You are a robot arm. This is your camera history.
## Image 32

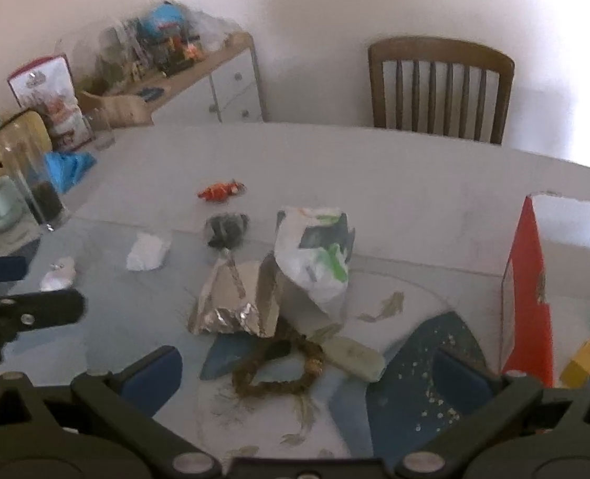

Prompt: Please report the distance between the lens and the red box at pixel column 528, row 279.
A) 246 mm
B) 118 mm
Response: A

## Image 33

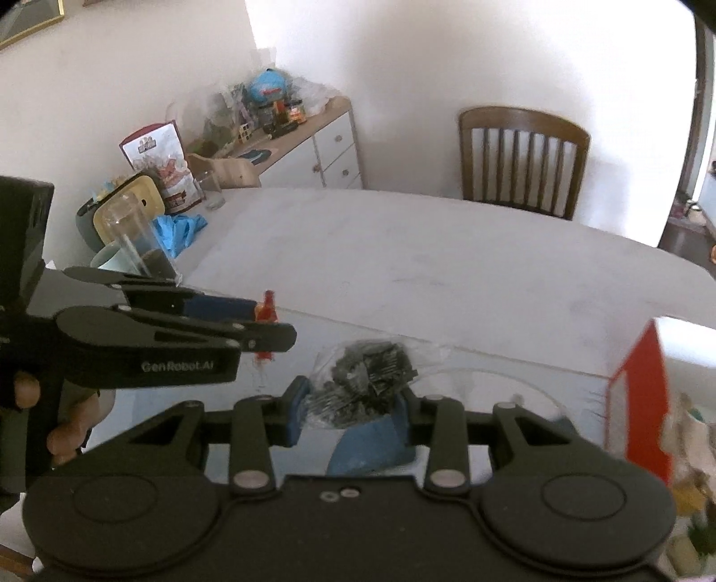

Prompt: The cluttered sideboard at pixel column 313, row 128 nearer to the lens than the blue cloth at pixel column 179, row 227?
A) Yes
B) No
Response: B

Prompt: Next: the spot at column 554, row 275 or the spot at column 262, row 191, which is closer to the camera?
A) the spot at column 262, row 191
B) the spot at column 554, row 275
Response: B

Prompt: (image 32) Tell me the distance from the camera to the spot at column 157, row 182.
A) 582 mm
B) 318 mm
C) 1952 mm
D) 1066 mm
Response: A

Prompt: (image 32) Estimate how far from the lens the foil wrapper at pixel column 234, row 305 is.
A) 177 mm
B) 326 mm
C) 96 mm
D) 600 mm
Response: B

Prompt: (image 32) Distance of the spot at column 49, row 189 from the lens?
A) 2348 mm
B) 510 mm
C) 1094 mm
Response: B

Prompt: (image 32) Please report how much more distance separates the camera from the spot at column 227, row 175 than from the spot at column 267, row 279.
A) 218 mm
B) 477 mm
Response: A

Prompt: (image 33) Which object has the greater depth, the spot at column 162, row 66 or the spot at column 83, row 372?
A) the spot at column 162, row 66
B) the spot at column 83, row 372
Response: A

